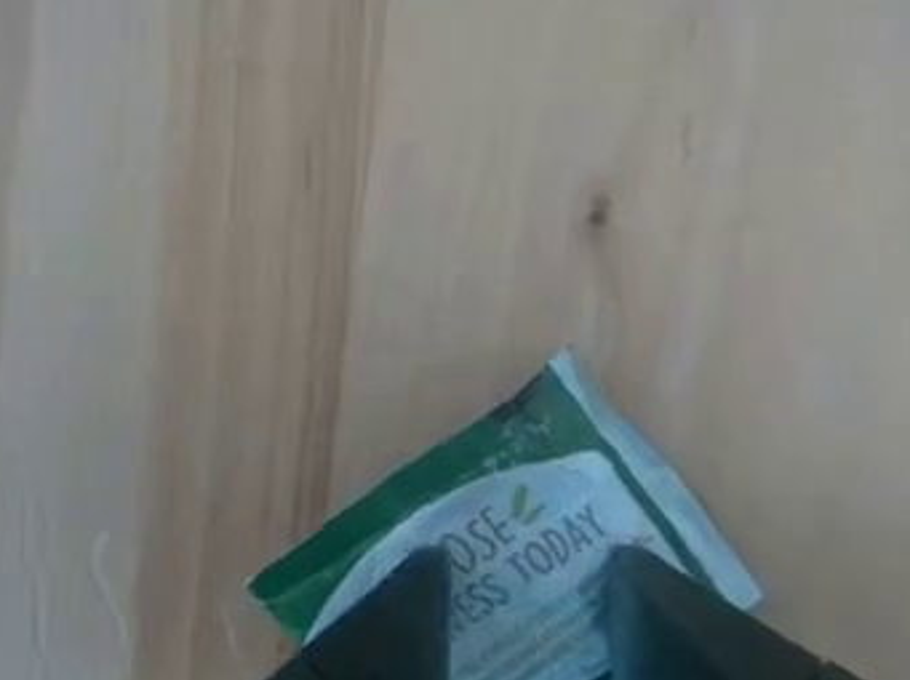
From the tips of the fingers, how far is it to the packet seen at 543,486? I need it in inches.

0.8 inches

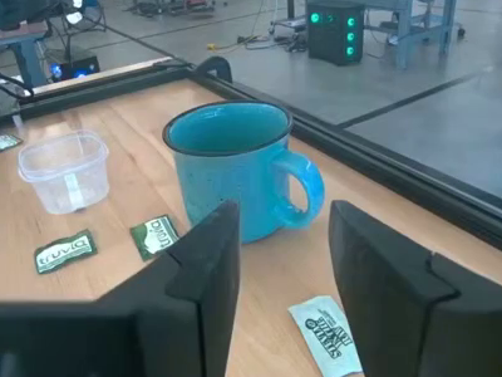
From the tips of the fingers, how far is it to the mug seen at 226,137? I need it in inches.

11.7 inches

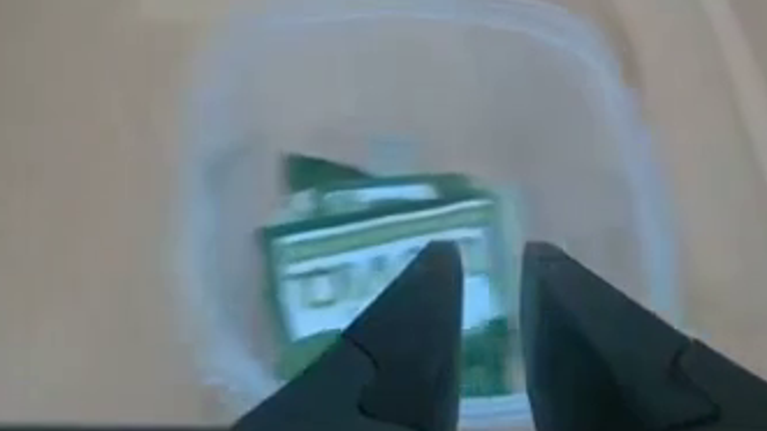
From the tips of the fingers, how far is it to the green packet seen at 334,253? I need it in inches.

2.7 inches

